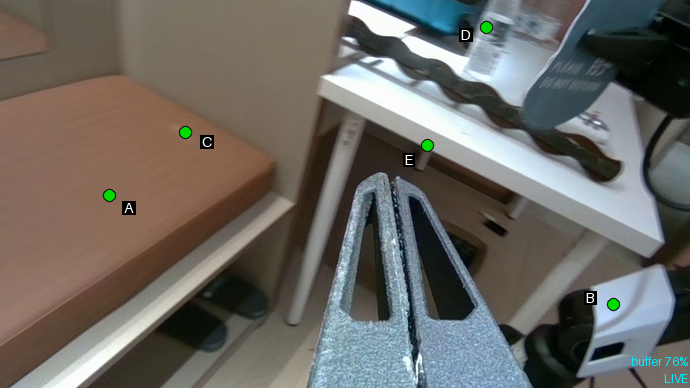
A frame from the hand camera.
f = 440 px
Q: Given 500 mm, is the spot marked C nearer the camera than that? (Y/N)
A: N
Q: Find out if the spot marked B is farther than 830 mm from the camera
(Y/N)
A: N
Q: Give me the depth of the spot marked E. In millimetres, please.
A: 714 mm
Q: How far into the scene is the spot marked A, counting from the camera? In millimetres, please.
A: 660 mm
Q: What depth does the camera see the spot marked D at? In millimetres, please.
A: 827 mm
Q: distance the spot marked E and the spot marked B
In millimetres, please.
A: 351 mm
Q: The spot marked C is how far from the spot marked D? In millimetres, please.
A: 610 mm
